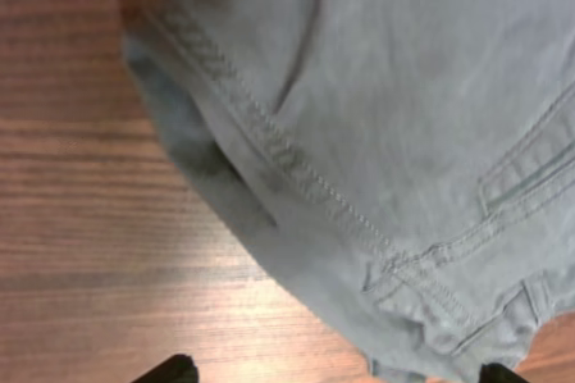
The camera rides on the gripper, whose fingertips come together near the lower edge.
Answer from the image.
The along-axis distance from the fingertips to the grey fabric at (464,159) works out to 13.7 cm.
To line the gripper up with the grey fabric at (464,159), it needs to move 6.4 cm right.
